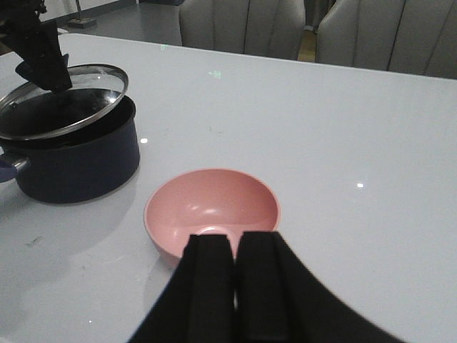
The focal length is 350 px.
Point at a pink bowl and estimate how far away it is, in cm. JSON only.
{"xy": [224, 201], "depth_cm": 40.8}
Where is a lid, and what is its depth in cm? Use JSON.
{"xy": [33, 113], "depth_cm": 43.1}
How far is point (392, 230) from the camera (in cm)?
40.3
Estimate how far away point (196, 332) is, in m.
0.07
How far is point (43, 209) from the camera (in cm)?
43.8
